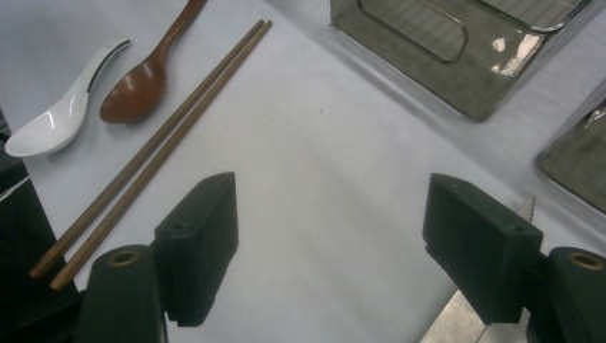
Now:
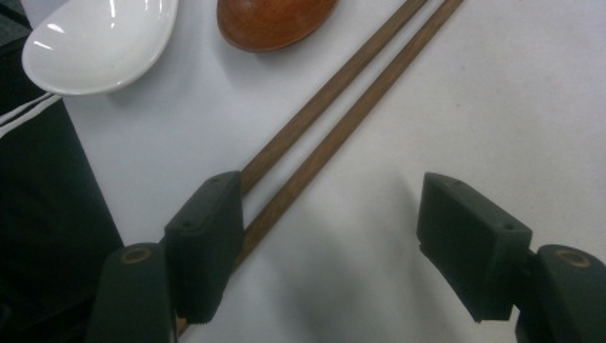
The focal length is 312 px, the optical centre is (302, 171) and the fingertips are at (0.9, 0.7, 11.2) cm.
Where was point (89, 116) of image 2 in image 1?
[39, 172]
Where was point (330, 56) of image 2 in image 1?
[162, 120]
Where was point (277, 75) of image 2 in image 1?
[137, 133]
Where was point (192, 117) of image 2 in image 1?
[93, 162]
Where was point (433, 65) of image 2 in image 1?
[212, 113]
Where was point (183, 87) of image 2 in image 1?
[89, 149]
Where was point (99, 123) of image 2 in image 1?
[45, 175]
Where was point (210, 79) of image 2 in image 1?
[103, 142]
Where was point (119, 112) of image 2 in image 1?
[56, 167]
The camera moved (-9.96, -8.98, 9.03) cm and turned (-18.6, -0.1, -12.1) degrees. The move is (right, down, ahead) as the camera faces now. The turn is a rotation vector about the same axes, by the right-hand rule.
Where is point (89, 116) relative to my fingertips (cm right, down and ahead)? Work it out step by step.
Same point in image 1: (39, 172)
Lens distortion: small
Without the rotation = (39, 172) rotated by (18.6, 0.1, 12.1) degrees = (35, 6)
Disparity in y = 6 − 116 = -110 px
Pixels from centre = 6 − 171 = -165 px
Depth = (focal length × move down − pixels from centre × move ahead) ÷ disparity = (312 × (-8.98) − (-165) × 9.03) ÷ (-110) = (-2801.76 − (-1489.95)) ÷ (-110) = -1311.81 ÷ (-110) = 11.9 cm
Right of the camera = (x − centre x) × depth ÷ focal length = (89 − 302) × 11.9 ÷ 312 = -8.1 cm
Down from the camera = (y − centre y) × depth ÷ focal length = (116 − 171) × 11.9 ÷ 312 = -2.1 cm
From the fingertips = (right, down, depth) − fingertips = (-8.1, -2.1, 11.9) − (0.9, 0.7, 11.2) = (-9.0, -2.8, 0.7) cm
Between the fingers? no
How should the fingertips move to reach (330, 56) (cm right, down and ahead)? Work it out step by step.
Same point in image 1: (162, 120)
Lens distortion: small
Without the rotation = (162, 120) rotated by (18.6, 0.1, 12.1) degrees = (171, -27)
Disparity in x = 171 − 330 = -159 px
Pixels from centre = 171 − 302 = -131 px
Depth = (focal length × move right − pixels from centre × move ahead) ÷ disparity = (312 × (-9.96) − (-131) × 9.03) ÷ (-159) = (-3107.52 − (-1182.93)) ÷ (-159) = -1924.59 ÷ (-159) = 12.1 cm
Right of the camera = (x − centre x) × depth ÷ focal length = (330 − 302) × 12.1 ÷ 312 = 1.1 cm
Down from the camera = (y − centre y) × depth ÷ focal length = (56 − 171) × 12.1 ÷ 312 = -4.5 cm
From the fingertips = (right, down, depth) − fingertips = (1.1, -4.5, 12.1) − (0.9, 0.7, 11.2) = (0.2, -5.2, 0.9) cm
Between the fingers? no
